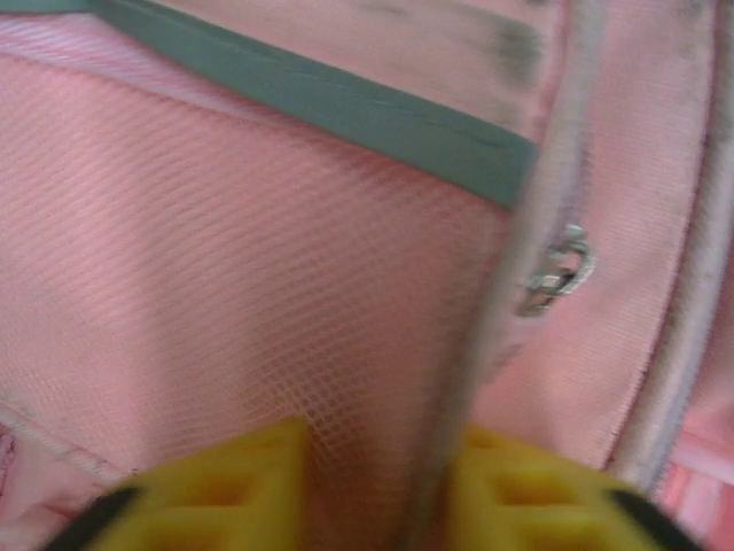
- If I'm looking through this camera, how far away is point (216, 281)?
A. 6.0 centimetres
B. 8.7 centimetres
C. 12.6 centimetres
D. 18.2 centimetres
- B
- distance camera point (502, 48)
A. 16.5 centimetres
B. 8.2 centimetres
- B
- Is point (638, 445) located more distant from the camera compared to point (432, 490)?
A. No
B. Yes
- B
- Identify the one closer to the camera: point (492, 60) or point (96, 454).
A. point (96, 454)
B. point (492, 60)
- B
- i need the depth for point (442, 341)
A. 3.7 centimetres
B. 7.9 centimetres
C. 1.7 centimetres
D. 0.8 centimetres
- B
